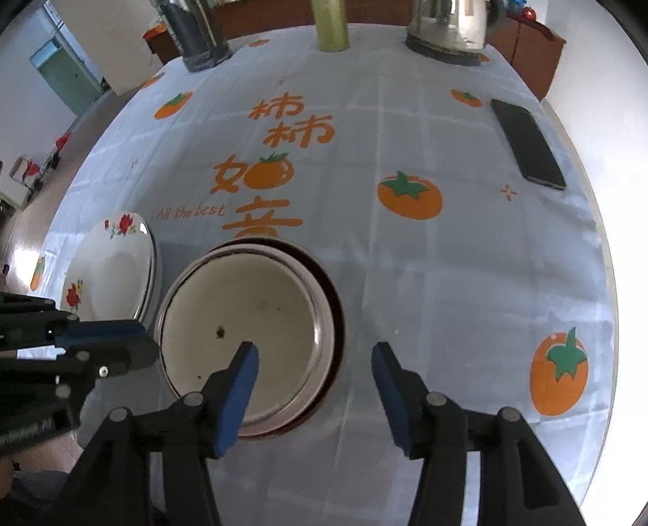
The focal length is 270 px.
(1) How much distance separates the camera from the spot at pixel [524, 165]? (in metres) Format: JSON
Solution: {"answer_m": 0.24}
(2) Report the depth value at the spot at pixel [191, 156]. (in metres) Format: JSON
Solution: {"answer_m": 0.31}
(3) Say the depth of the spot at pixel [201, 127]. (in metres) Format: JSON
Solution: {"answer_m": 0.34}
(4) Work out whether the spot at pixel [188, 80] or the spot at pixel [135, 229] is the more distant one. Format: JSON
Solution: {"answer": "spot at pixel [188, 80]"}
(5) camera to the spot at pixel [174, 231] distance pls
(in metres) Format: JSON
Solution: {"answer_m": 0.27}
